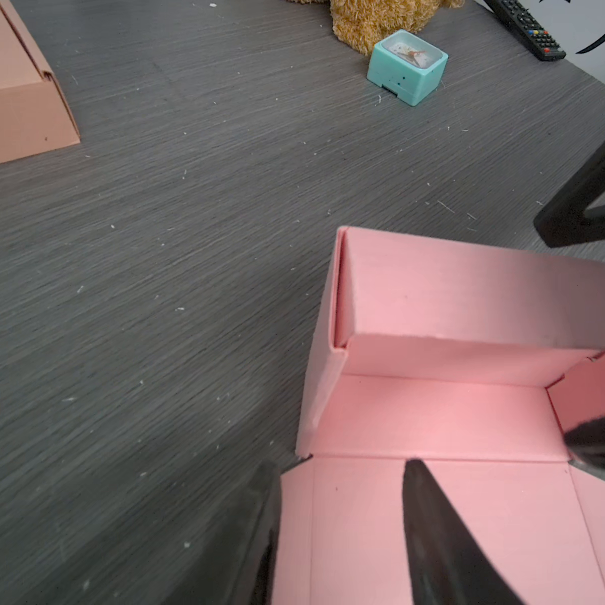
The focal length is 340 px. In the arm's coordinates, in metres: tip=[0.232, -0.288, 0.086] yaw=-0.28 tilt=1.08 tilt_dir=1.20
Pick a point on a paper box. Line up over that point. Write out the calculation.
Paper box: pixel (563, 330)
Spot straight below the gripper: (308, 506)
Gap right in the image ≈ 0.059 m
Gap up in the image ≈ 0.033 m
Image right, in the arm's axes = (cos(yaw), sin(yaw)) = (cos(-0.28), sin(-0.28)) = (0.961, -0.276)
Image up, in the arm's axes = (-sin(yaw), cos(yaw)) = (0.276, 0.961)
Move = gap right · image right + gap up · image up = 0.059 · (0.961, -0.276) + 0.033 · (0.276, 0.961) = (0.066, 0.015) m
Target = tip + move = (0.232, -0.288) + (0.066, 0.015) = (0.298, -0.273) m
Distance to move = √(0.066² + 0.015²) = 0.068 m
Already lined up (within 0.02 m)? 0.068 ≥ 0.02, so no
